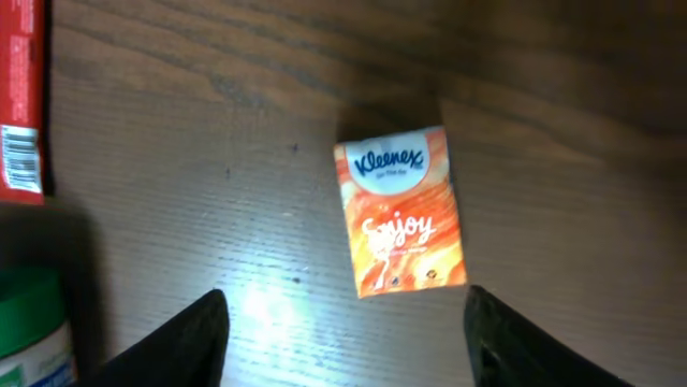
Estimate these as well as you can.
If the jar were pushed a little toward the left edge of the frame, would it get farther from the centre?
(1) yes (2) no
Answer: (1)
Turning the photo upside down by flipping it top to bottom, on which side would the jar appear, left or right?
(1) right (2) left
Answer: (2)
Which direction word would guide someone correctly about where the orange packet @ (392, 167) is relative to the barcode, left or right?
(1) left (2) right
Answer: (2)
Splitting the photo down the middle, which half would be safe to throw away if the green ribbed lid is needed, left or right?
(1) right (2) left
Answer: (1)
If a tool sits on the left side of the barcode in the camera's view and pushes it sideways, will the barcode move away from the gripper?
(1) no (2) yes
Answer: (1)
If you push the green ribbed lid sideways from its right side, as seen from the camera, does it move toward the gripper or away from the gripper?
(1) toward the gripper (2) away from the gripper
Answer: (2)
